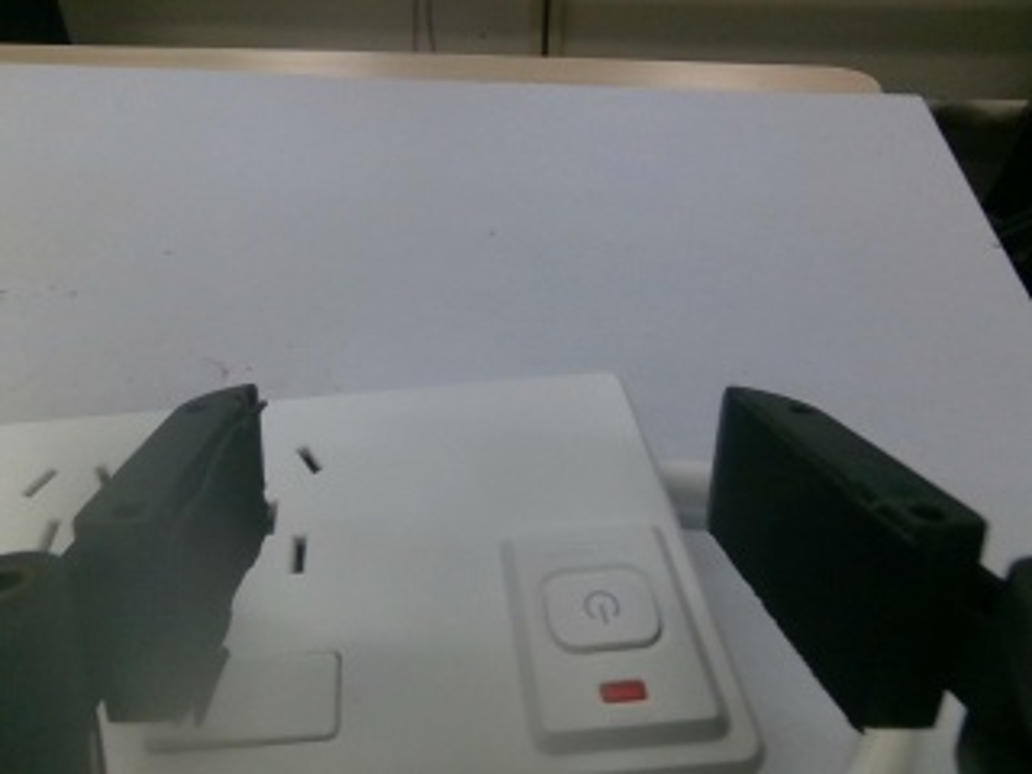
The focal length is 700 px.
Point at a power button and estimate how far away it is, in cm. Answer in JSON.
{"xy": [598, 601], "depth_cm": 11.8}
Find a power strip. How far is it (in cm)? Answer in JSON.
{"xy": [475, 630], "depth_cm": 11.8}
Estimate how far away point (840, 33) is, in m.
1.190
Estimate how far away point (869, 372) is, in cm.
19.2
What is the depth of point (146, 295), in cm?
24.4
